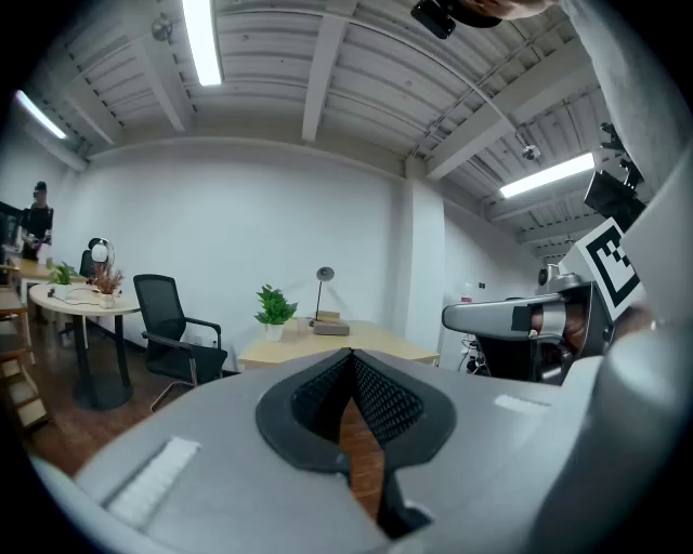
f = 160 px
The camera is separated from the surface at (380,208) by 1.80 m.
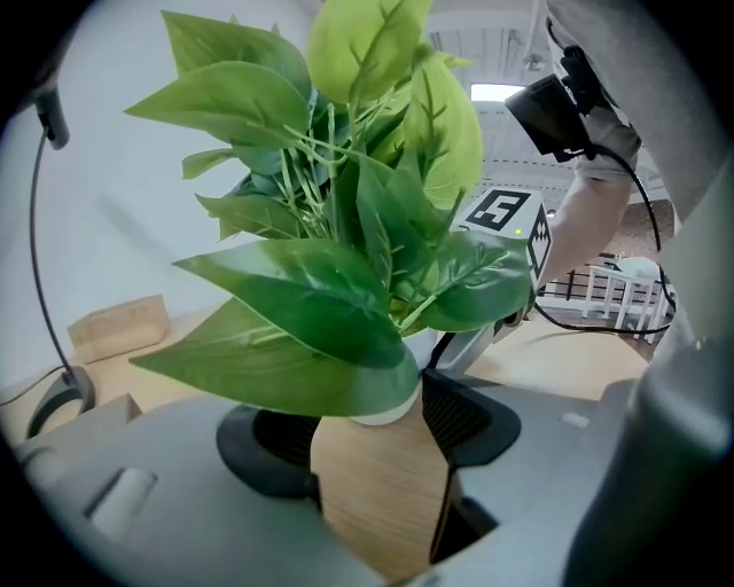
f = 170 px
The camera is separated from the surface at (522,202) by 0.11 m.
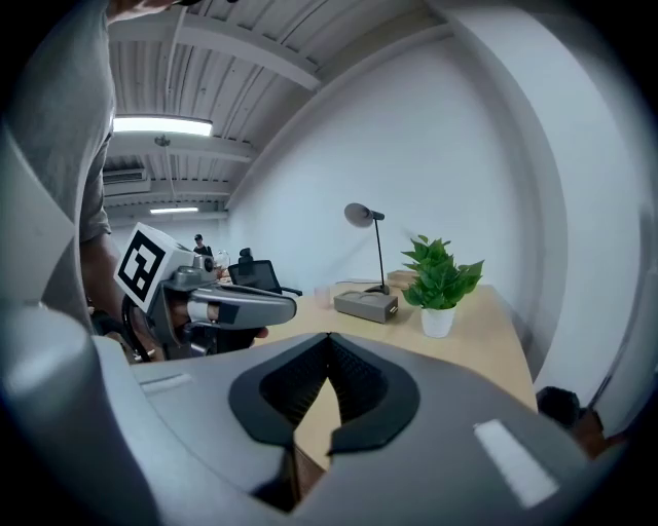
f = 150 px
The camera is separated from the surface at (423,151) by 0.73 m.
